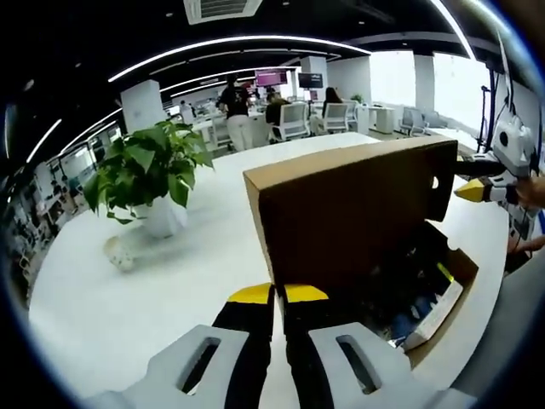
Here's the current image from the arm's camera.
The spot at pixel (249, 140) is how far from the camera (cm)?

275.5

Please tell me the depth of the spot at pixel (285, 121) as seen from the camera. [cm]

252.7

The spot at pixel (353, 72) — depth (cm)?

460.6

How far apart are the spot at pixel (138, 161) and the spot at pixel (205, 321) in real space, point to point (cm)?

29.9

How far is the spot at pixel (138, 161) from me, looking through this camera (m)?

0.238

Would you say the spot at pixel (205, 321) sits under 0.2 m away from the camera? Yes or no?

no

